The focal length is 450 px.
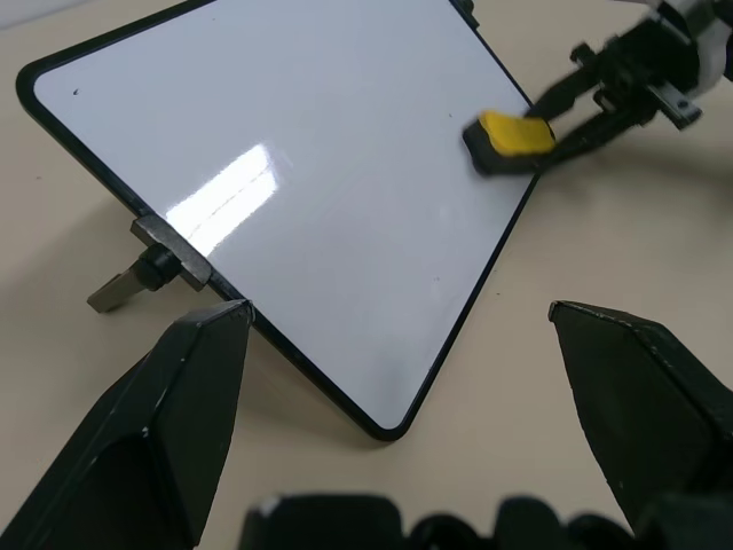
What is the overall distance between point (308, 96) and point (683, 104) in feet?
0.704

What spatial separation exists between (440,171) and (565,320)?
0.601 feet

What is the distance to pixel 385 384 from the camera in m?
0.203

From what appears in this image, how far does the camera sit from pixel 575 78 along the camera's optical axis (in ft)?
0.977

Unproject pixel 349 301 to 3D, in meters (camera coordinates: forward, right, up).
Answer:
(0.205, -0.007, -0.011)

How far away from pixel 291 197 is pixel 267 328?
0.201ft

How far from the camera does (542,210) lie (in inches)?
11.68

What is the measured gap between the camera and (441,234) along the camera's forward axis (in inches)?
9.88

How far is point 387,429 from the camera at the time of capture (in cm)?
19.5

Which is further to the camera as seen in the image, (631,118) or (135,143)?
(631,118)

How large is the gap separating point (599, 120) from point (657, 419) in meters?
0.268

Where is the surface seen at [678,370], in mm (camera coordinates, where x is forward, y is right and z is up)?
(66, 46, -14)

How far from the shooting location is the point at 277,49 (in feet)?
0.735

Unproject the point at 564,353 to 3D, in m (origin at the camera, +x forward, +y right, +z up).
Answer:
(0.099, 0.044, -0.017)

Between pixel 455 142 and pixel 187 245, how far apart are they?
18.8 centimetres

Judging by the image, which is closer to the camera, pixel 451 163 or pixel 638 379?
pixel 638 379

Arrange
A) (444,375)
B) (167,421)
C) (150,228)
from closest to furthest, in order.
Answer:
(167,421) → (150,228) → (444,375)

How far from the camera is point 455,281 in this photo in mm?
244

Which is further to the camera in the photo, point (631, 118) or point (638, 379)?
point (631, 118)

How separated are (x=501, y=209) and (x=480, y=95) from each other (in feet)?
0.292

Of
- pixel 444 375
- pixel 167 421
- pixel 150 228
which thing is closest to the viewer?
pixel 167 421

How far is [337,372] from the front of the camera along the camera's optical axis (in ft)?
0.628

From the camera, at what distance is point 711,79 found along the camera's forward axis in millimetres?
257
